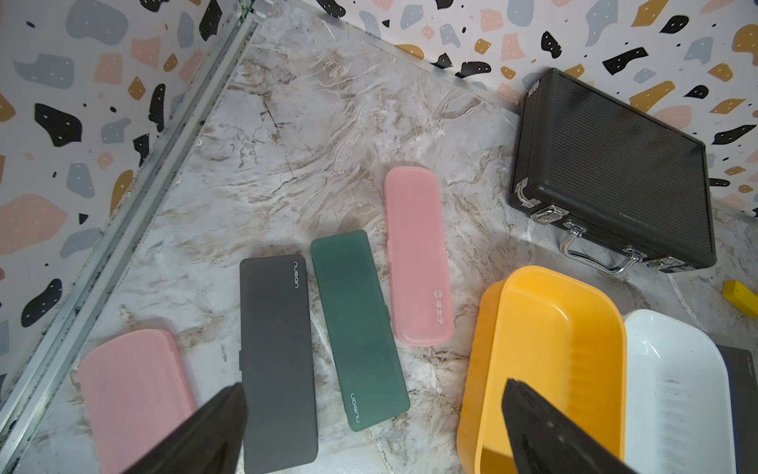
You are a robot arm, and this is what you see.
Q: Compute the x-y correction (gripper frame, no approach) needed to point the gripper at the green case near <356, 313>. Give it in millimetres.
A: Aligning the claw with the green case near <356, 313> in the tool frame takes 20 millimetres to the left and 109 millimetres down.
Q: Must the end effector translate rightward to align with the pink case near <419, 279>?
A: Yes.
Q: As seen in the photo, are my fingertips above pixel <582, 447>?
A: Yes.
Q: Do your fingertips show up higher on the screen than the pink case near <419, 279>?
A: No.
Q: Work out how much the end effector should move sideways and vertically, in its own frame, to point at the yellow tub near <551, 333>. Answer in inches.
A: The alignment correction needed for the yellow tub near <551, 333> in the gripper frame is 9.5 inches to the right and 6.9 inches down.
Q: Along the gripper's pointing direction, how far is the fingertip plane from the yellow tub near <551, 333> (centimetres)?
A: Around 21.1 centimetres to go.
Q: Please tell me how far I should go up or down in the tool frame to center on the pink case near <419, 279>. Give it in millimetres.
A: The up/down offset of the pink case near <419, 279> from the tool axis, in the tool frame, is 96 millimetres down.
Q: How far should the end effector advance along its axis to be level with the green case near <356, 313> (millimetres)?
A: Something like 172 millimetres.
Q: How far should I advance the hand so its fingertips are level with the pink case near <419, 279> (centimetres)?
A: The pink case near <419, 279> is 21.8 centimetres ahead.
